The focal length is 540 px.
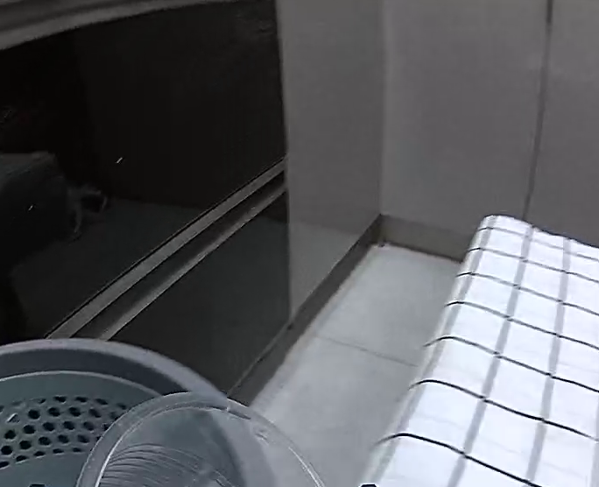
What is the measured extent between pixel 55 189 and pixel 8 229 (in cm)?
5.6

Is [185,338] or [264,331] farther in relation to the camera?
[264,331]

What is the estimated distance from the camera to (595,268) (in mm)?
444

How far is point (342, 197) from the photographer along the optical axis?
107.7cm

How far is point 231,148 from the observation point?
2.160 feet

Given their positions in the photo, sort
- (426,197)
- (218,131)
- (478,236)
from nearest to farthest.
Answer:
1. (478,236)
2. (218,131)
3. (426,197)

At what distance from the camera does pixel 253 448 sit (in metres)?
0.15

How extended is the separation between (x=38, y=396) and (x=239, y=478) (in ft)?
0.71

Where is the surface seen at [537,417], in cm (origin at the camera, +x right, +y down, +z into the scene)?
(14.5, 9.3, 28.6)

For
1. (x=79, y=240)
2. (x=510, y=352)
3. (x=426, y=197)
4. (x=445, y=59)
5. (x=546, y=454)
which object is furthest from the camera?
(x=426, y=197)

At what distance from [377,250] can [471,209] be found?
26.2cm

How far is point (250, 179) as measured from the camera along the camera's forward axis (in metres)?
0.72

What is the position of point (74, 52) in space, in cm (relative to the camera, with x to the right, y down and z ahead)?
(-17.6, -16.8, 40.4)

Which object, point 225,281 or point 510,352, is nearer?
point 510,352

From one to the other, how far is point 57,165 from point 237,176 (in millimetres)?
300

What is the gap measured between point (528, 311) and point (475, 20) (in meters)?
0.87

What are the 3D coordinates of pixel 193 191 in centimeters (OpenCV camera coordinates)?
(-11.8, -6.1, 60.2)

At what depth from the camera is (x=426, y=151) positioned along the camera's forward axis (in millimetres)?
1225

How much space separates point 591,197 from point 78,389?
3.688ft

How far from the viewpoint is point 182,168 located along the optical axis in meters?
0.57

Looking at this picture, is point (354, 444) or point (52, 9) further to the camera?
point (354, 444)

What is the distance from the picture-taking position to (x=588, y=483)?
9.54 inches

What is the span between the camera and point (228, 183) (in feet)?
2.18
